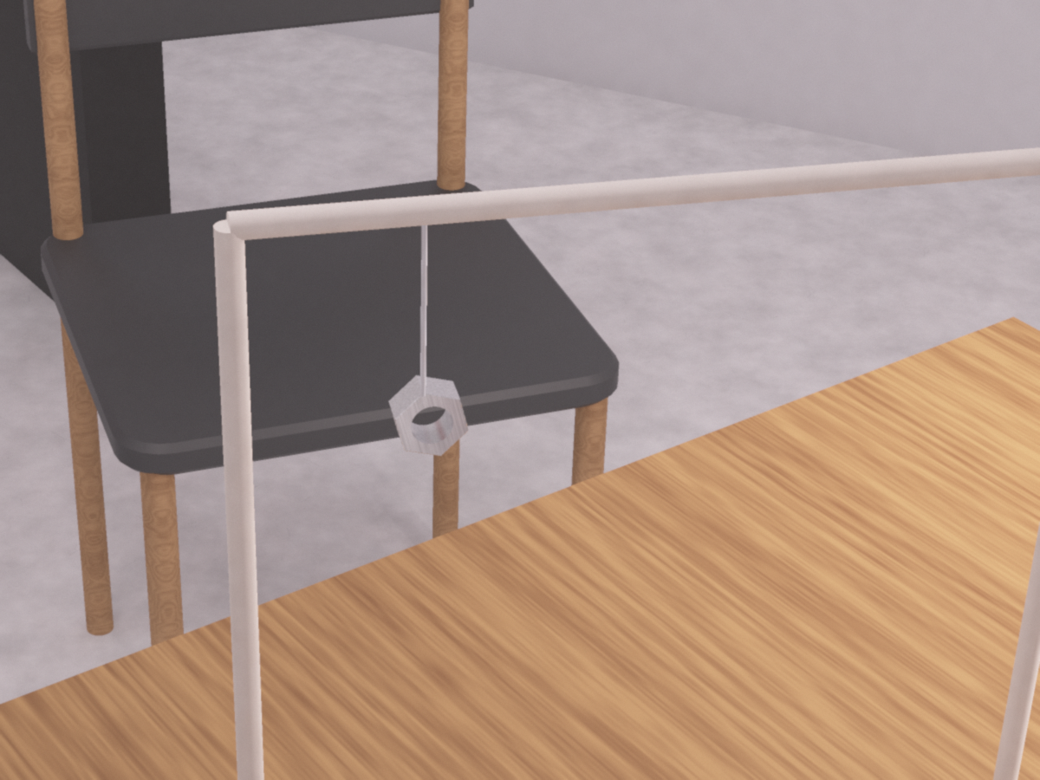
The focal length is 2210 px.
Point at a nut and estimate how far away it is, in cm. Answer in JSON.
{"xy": [434, 432], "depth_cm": 84.6}
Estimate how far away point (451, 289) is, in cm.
201.0
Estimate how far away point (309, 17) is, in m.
2.06
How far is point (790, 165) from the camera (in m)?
3.37
